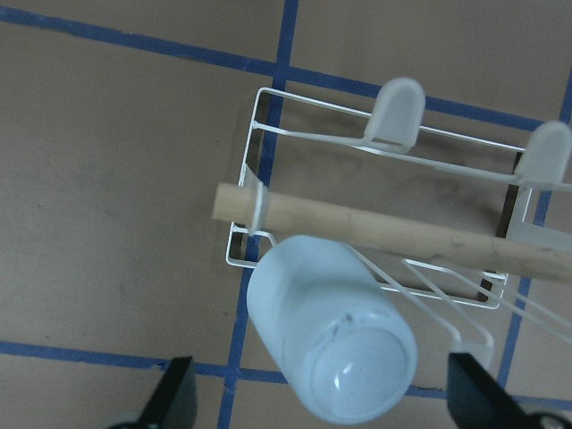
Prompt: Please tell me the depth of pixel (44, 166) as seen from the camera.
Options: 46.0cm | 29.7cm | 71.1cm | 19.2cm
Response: 29.7cm

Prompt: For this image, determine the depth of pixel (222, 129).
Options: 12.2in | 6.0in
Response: 12.2in

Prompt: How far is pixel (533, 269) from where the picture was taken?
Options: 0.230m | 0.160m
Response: 0.160m

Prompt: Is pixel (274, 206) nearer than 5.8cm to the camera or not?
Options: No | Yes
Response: No

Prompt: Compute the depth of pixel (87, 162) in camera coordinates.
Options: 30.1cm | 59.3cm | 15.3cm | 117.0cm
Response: 30.1cm

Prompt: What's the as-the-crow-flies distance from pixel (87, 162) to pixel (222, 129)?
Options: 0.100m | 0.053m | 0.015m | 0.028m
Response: 0.100m

